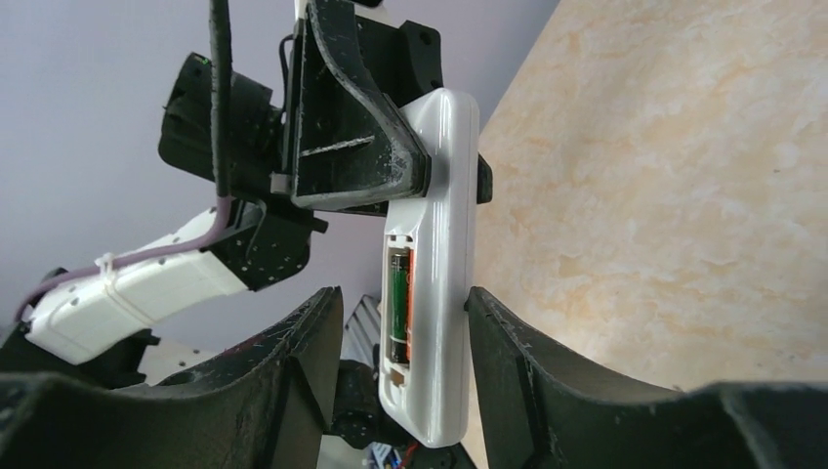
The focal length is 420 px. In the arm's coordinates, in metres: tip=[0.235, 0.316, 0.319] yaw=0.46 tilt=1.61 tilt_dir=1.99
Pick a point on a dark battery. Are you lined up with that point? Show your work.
Dark battery: pixel (400, 259)
Going straight down, the gripper lands at: (418, 303)
Error right in the image ≈ -0.004 m
Error up in the image ≈ 0.020 m
Image right, in the arm's axes = (cos(yaw), sin(yaw)) = (cos(0.46), sin(0.46)) = (0.896, 0.444)
Image up, in the arm's axes = (-sin(yaw), cos(yaw)) = (-0.444, 0.896)
Move = error right · image right + error up · image up = -0.004 · (0.896, 0.444) + 0.020 · (-0.444, 0.896) = (-0.012, 0.016) m
New position = tip + move = (0.235, 0.316) + (-0.012, 0.016) = (0.223, 0.332) m
Length of the move = √((-0.012)² + 0.016²) = 0.02000 m
Lined up (within 0.02 m)? 0.02000 ≥ 0.02, so no
